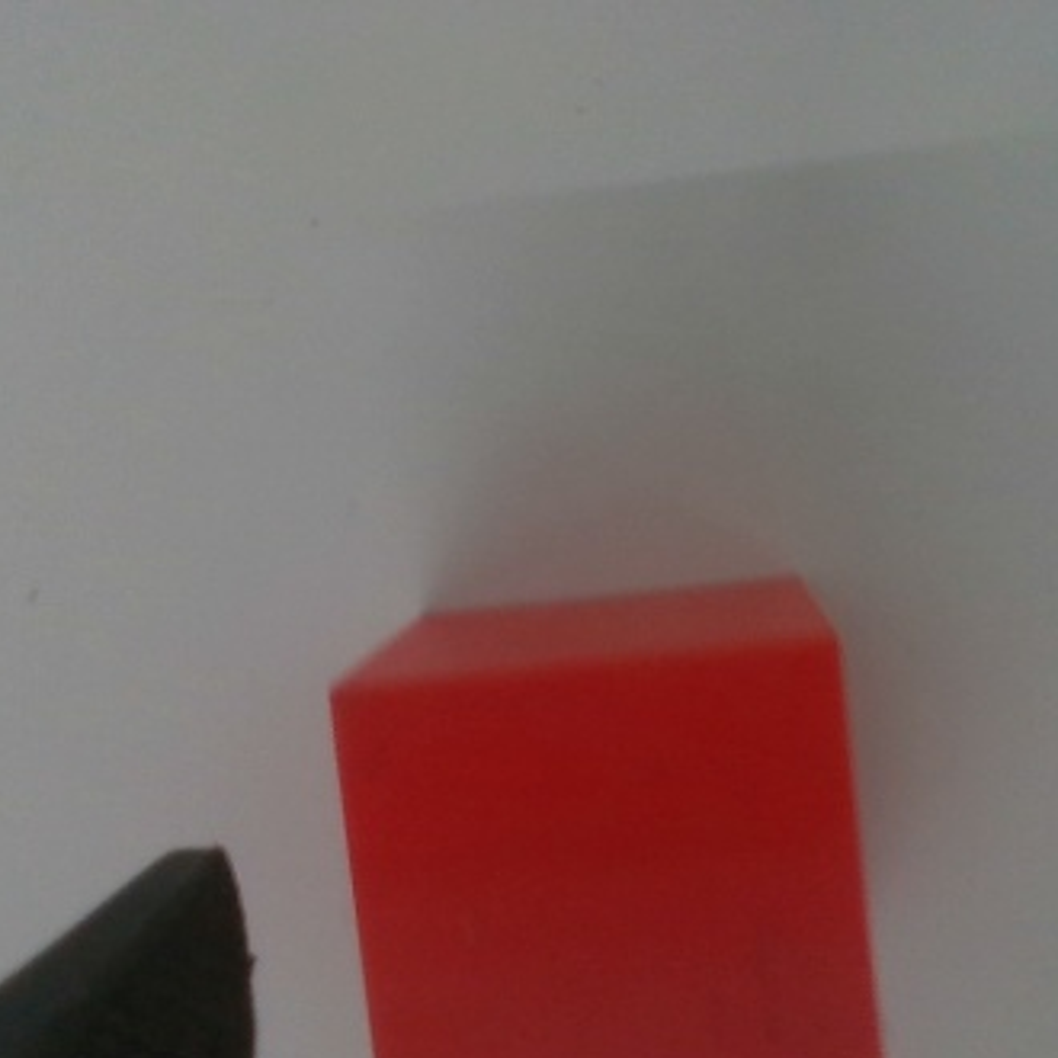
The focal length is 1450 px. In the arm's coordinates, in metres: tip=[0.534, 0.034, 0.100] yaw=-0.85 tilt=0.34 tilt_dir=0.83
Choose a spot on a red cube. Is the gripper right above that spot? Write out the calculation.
Red cube: pixel (594, 742)
Spot straight below the gripper: (717, 858)
Gap right in the image: about -0.012 m
Gap up in the image: about 0.012 m
Image right, in the arm's axes = (cos(yaw), sin(yaw)) = (cos(-0.85), sin(-0.85)) = (0.660, -0.751)
Image up, in the arm's axes = (-sin(yaw), cos(yaw)) = (0.751, 0.660)
Move = gap right * image right + gap up * image up = -0.012 * (0.660, -0.751) + 0.012 * (0.751, 0.660) = (0.001, 0.017) m
New position = tip + move = (0.534, 0.034) + (0.001, 0.017) = (0.535, 0.051) m
Length of the move = sqrt(0.001^2 + 0.017^2) = 0.017 m
Lined up (within 0.02 m)? 0.017 < 0.02, so yes
